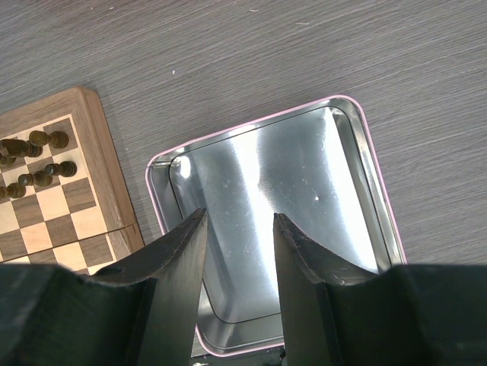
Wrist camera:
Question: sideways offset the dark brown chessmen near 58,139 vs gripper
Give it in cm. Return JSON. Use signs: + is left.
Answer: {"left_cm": 17.4}

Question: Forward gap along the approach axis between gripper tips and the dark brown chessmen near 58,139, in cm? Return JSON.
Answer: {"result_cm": 12.7}

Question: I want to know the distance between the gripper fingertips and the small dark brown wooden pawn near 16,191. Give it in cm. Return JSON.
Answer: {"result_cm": 26.6}

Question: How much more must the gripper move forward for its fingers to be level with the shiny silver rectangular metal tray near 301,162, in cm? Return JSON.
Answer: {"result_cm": 11.4}

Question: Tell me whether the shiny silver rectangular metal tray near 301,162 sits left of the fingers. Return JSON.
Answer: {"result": false}

